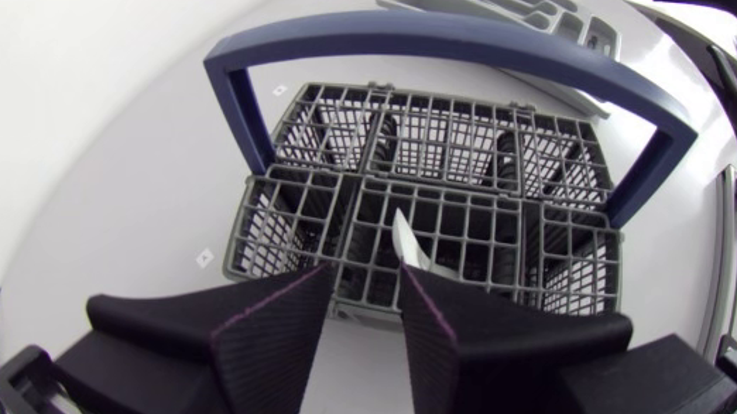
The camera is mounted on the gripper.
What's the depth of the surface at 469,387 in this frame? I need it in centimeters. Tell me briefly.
I'd estimate 4.2 centimetres.
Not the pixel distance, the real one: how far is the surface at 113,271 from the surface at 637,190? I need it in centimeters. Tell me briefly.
49.0 centimetres or so.
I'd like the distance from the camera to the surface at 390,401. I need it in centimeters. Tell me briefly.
Around 22.3 centimetres.
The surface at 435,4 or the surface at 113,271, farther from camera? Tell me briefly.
The more distant is the surface at 435,4.
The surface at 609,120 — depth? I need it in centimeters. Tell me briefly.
I'd estimate 32.9 centimetres.
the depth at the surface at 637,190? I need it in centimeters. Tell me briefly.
About 12.6 centimetres.
